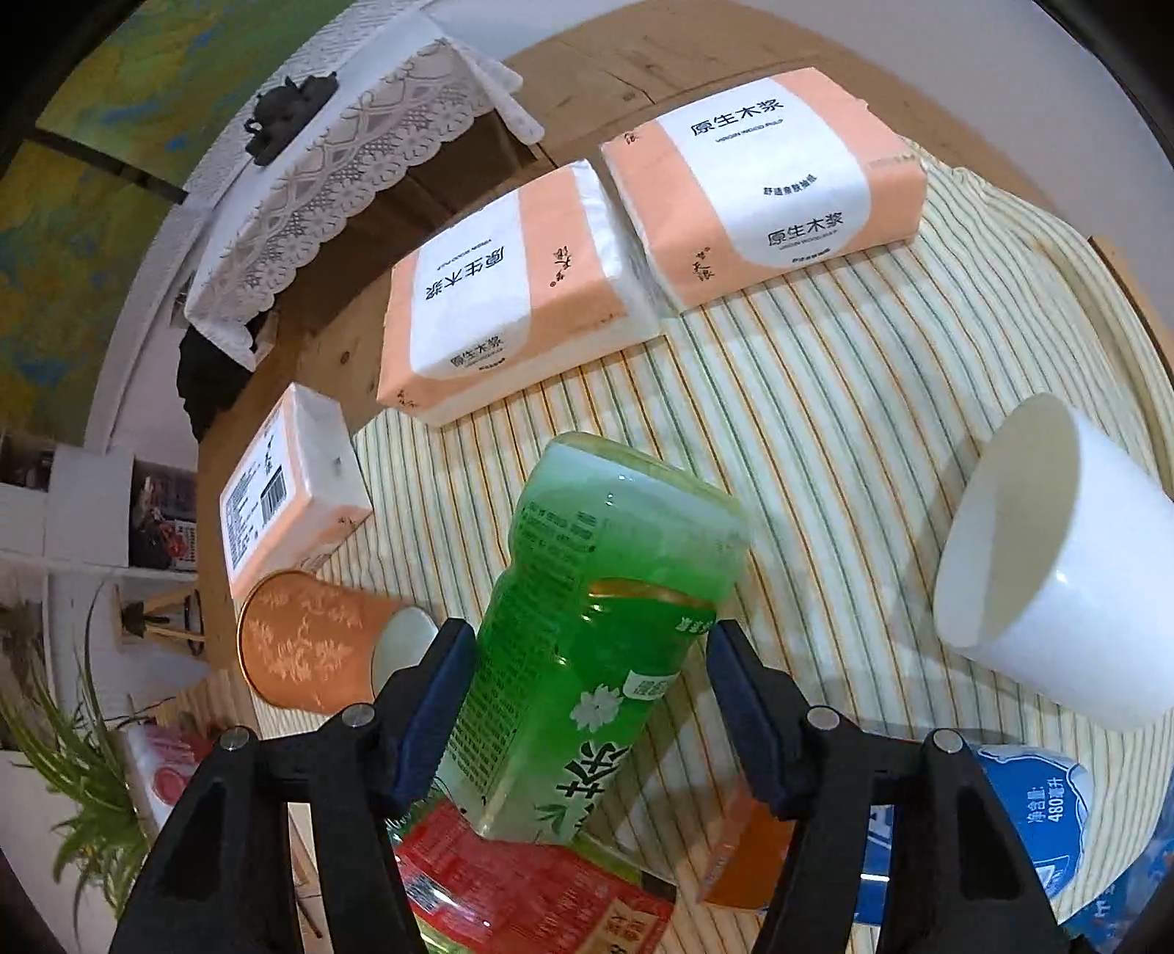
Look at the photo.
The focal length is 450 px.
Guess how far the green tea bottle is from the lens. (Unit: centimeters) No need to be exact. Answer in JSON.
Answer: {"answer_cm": 10}
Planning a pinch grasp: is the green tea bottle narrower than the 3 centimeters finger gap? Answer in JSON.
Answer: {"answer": false}
